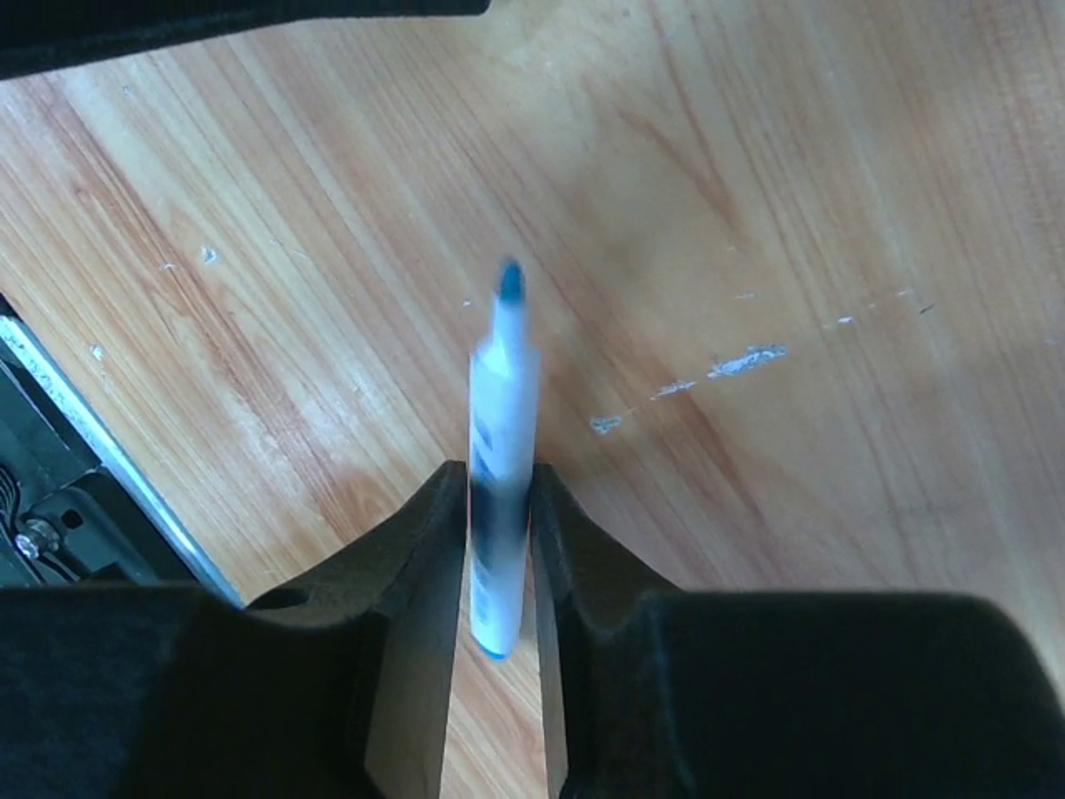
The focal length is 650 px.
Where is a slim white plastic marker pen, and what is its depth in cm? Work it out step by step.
Pixel: (505, 365)
Opposite edges: (470, 459), (533, 459)
Size in pixels = 533 − 470 = 63 px
Actual size ≈ 1.3 cm
Depth = focal length × actual size / size in pixels = 650 × 1.3 / 63 = 13.4 cm
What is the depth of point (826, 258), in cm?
11.1
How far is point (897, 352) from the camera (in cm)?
11.4
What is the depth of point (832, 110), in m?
0.10
